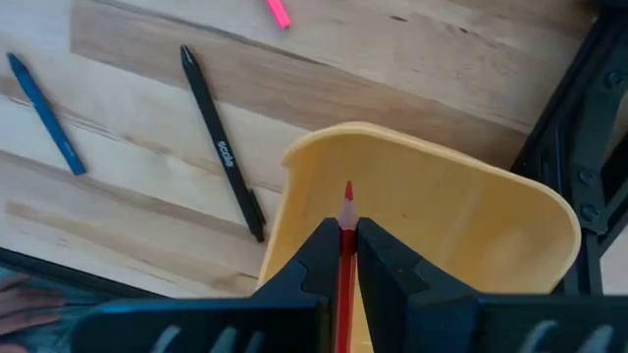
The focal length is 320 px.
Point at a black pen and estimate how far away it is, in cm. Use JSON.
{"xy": [247, 201], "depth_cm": 23.3}
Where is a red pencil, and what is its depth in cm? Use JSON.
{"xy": [347, 219], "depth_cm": 10.0}
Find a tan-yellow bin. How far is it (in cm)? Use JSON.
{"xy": [467, 235], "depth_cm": 20.5}
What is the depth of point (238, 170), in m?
0.23
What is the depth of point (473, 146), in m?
0.21
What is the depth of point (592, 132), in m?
0.17
